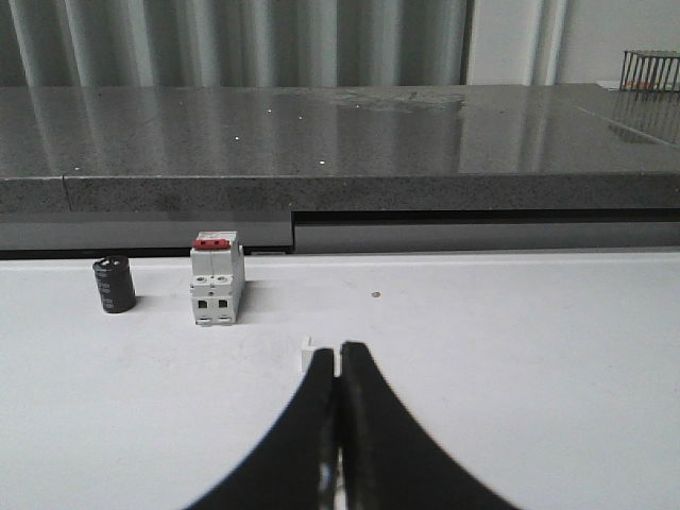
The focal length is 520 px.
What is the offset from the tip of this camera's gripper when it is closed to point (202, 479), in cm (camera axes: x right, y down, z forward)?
(-8.4, 11.2, 20.4)

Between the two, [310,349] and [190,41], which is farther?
[190,41]

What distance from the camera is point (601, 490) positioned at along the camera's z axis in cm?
31.1

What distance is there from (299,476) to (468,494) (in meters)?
0.021

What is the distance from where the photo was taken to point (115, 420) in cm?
36.5

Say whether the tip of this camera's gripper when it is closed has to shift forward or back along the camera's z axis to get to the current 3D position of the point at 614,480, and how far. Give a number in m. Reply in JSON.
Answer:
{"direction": "forward", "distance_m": 0.201}

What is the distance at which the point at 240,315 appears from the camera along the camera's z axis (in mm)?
484

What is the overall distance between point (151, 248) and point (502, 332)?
0.382m

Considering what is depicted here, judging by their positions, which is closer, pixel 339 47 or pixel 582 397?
pixel 582 397

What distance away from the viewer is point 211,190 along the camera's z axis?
54.3cm

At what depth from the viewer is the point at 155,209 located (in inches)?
21.70

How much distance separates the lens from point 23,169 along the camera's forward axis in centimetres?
55.4

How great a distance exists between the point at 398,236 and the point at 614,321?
22.9 cm

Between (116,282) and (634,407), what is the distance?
43.0cm

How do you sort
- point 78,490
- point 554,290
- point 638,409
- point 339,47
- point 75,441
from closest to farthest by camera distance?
point 78,490
point 75,441
point 638,409
point 554,290
point 339,47

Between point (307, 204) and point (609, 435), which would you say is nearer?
point (609, 435)

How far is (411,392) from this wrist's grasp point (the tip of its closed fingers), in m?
0.288

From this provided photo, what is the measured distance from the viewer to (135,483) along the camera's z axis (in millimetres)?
318

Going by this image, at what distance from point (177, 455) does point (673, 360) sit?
383mm

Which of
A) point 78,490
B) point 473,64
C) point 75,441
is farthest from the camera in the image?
point 473,64

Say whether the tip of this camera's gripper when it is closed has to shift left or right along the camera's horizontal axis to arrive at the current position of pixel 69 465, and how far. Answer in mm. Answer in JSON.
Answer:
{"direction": "left", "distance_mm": 169}

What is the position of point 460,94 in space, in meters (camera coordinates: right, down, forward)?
(0.229, -0.275, 0.971)

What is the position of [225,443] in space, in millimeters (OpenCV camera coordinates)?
(-73, 132, 346)

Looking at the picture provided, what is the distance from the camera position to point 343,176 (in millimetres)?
542

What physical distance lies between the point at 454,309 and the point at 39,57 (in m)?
0.927

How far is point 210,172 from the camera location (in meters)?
0.550

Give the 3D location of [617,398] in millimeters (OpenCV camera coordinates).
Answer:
(204, 113, 382)
